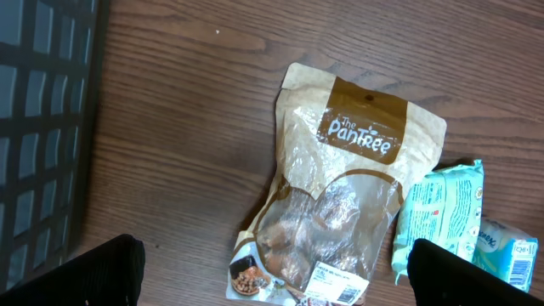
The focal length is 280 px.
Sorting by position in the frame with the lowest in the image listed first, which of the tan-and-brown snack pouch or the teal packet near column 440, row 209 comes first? The teal packet
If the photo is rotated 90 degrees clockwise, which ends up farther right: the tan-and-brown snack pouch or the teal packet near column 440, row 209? The tan-and-brown snack pouch
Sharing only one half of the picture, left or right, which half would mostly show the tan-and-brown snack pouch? Right
